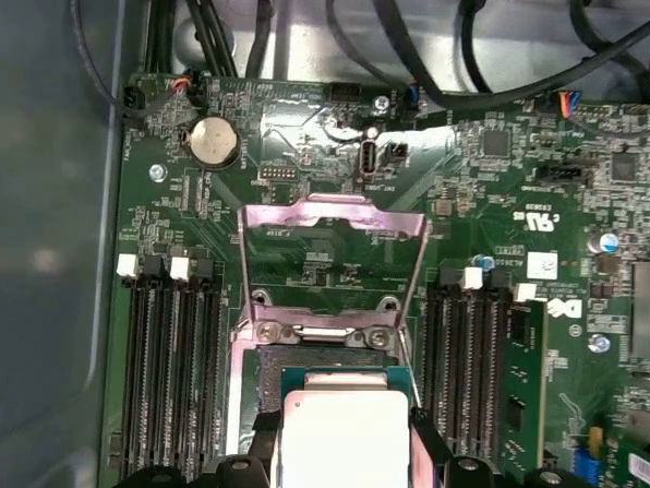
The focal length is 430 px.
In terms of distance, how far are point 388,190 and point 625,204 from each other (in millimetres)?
106

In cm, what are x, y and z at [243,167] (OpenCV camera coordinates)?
(-3.5, -3.3, 18.6)

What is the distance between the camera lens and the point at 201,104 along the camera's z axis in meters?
0.183

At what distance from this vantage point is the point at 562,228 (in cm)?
19.0

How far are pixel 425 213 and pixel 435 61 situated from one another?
7.6cm

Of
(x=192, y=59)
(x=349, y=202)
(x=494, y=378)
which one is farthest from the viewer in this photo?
(x=192, y=59)

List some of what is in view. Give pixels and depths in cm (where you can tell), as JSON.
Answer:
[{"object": "hinged metal load plate", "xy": [333, 216]}, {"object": "cpu", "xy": [344, 442], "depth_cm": 14.2}, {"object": "socket", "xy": [271, 378], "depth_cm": 17.8}]

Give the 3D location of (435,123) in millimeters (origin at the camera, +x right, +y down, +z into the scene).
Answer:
(49, -53, 191)

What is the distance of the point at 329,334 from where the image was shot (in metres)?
0.177

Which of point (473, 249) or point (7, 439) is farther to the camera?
point (473, 249)

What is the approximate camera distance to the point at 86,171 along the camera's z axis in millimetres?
162

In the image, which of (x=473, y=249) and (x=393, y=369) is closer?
(x=393, y=369)

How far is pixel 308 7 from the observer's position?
8.10 inches

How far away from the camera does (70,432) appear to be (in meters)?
0.158

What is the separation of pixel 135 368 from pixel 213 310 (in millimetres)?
40

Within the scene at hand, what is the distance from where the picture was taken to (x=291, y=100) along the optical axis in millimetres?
189

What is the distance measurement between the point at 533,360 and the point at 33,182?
18.0 centimetres

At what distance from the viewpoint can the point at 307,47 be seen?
0.205 metres
